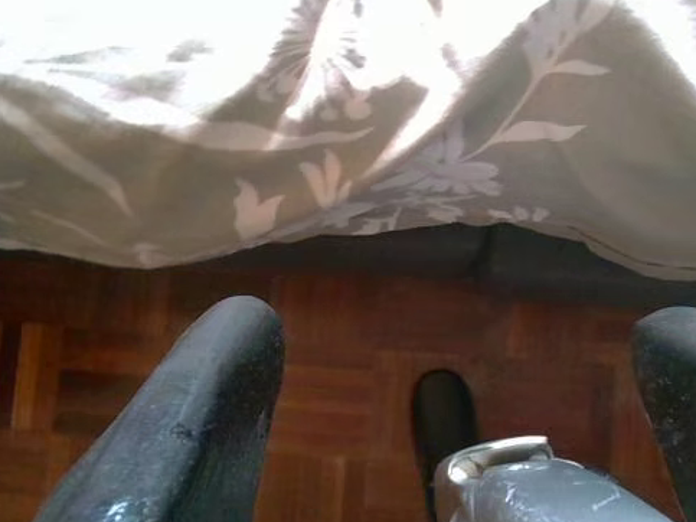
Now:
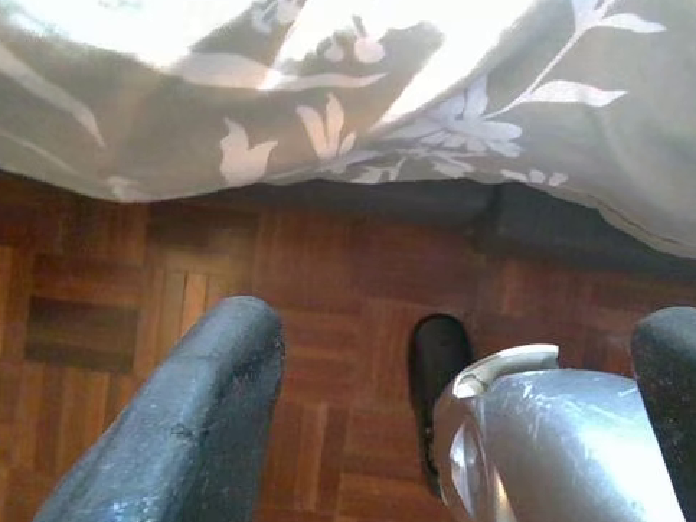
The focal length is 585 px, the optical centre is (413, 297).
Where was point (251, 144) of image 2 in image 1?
[261, 201]
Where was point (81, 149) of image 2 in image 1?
[111, 216]
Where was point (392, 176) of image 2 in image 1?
[391, 226]
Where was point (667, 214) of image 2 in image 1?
[643, 236]
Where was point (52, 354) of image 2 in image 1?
[79, 424]
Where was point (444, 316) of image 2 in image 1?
[451, 366]
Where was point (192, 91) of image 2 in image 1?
[208, 156]
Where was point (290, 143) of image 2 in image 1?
[294, 197]
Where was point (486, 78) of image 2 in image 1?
[461, 124]
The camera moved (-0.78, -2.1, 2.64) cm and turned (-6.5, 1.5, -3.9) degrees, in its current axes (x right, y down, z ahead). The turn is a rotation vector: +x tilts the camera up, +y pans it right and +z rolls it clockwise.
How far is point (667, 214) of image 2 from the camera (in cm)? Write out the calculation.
Same point in image 1: (643, 236)
Lens distortion: small
Without the rotation = (643, 236) rotated by (6.5, -1.5, 3.9) degrees = (635, 184)
Shift in x = 635 − 667 = -32 px
Pixels from centre = 635 − 413 = 222 px
Depth = (focal length × move right − pixels from centre × move ahead) ÷ shift = (585 × (-0.78) − 222 × 2.64) ÷ (-32) = (-456.3 − 586.08) ÷ (-32) = -1042.38 ÷ (-32) = 32.6 cm
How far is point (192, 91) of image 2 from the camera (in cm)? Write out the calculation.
Same point in image 1: (208, 156)
Lens distortion: small
Without the rotation = (208, 156) rotated by (6.5, -1.5, 3.9) degrees = (196, 67)
Shift in y = 67 − 91 = -24 px
Pixels from centre = 67 − 297 = -230 px
Depth = (focal length × move down − pixels from centre × move ahead) ÷ shift = (585 × (-2.1) − (-230) × 2.64) ÷ (-24) = (-1228.5 − (-607.2)) ÷ (-24) = -621.3 ÷ (-24) = 25.9 cm
